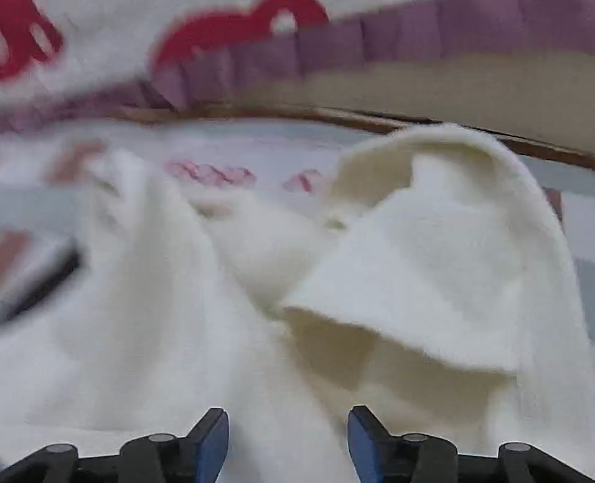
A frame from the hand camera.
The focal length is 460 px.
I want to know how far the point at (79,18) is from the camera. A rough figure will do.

16 in

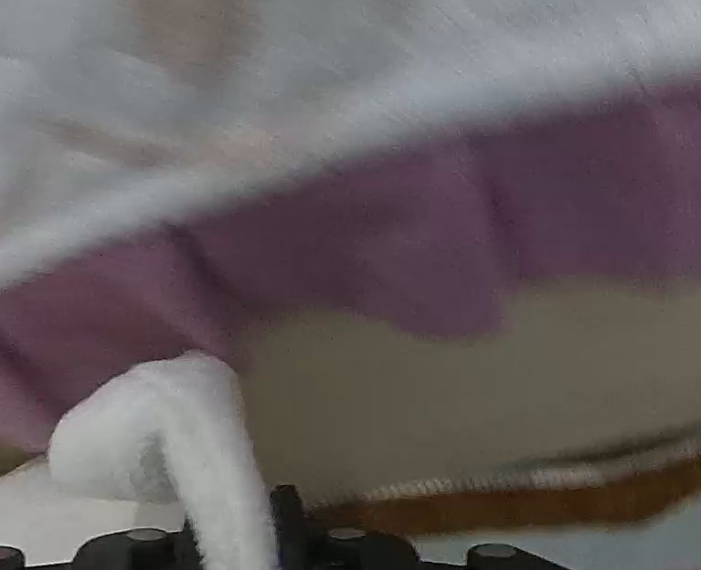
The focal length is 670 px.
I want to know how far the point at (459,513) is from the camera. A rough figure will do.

9 in

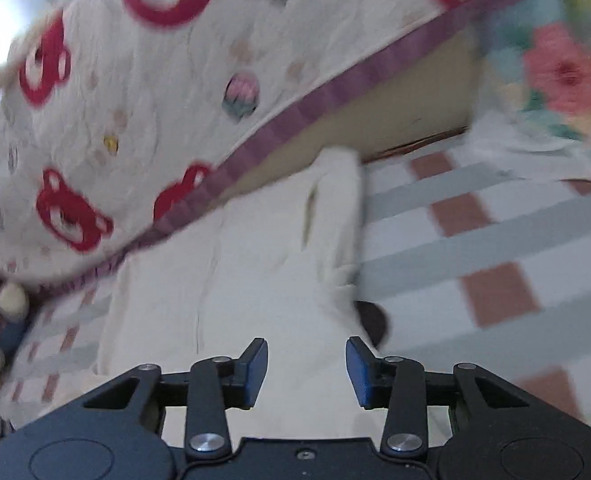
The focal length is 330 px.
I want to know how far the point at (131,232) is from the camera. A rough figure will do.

29 in

